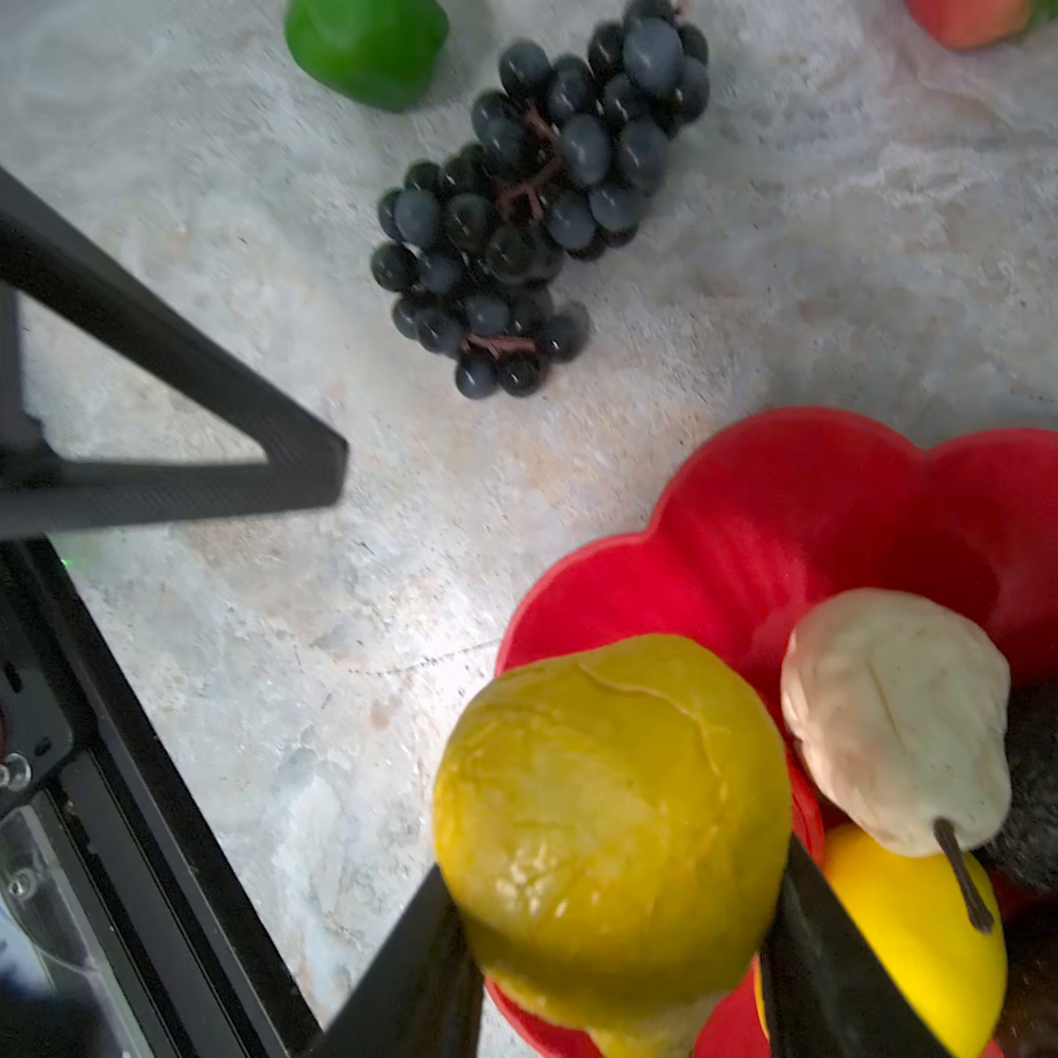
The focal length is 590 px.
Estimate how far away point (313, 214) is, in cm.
28.4
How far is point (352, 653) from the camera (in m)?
0.263
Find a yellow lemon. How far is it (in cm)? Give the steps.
Position in the image: (612, 787)
Edge pixels: (435, 846), (787, 846)
Apparent size = 787 - 435 = 352 px
Actual size ≈ 4.5 cm
Depth = focal length * actual size / apparent size = 590 * 4.5 / 352 = 7.5 cm
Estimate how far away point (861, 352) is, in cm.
23.7
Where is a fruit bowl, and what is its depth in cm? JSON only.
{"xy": [1006, 523], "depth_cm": 19.2}
